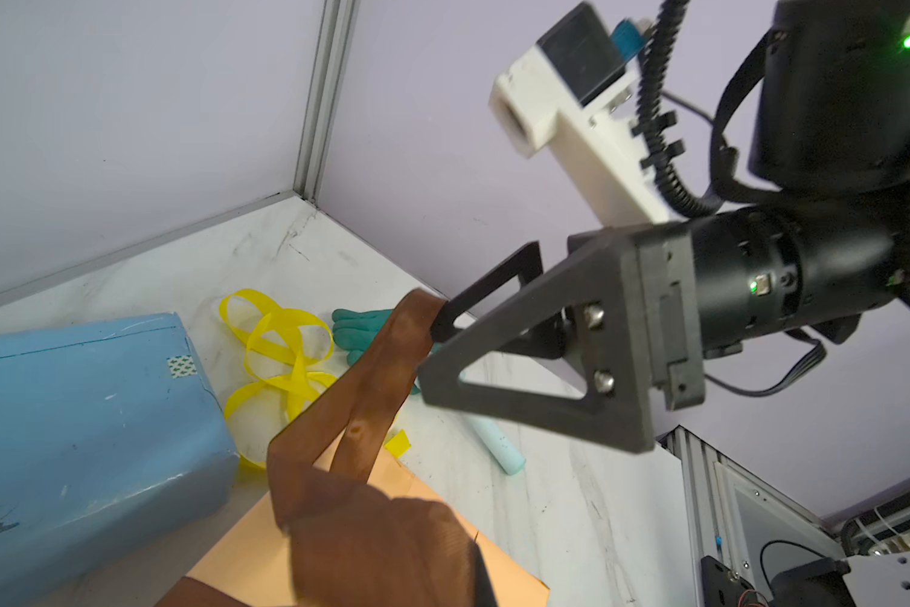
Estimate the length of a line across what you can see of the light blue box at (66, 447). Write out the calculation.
True size ~ 14.6 cm
Edge pixels: (51, 329), (83, 573)
Size in pixels = sqrt((83 - 51)**2 + (573 - 329)**2) = 246 px
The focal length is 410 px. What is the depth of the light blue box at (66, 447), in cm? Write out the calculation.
Depth = focal length * true size / size in pixels = 410 * 14.6 / 246 = 24.3 cm
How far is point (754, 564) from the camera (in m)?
0.53
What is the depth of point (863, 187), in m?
0.15
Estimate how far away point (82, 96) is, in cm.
34.9
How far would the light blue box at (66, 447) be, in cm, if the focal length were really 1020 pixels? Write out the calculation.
Depth = focal length * true size / size in pixels = 1020 * 14.6 / 246 = 60.5 cm
